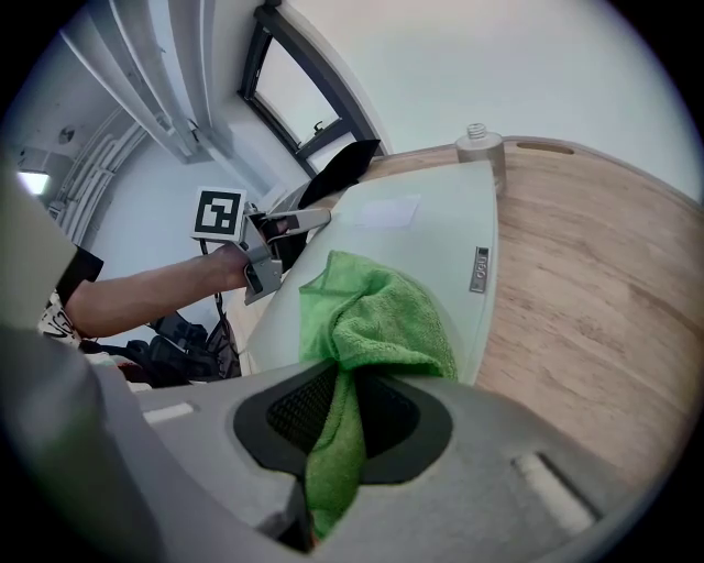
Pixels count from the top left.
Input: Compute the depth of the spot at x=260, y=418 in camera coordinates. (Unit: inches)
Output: ~1.7 inches
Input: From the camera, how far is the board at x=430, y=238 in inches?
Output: ~5.2 inches
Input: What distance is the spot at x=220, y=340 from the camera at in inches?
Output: ~78.6 inches
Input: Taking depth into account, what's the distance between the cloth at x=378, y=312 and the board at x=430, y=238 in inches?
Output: ~3.1 inches
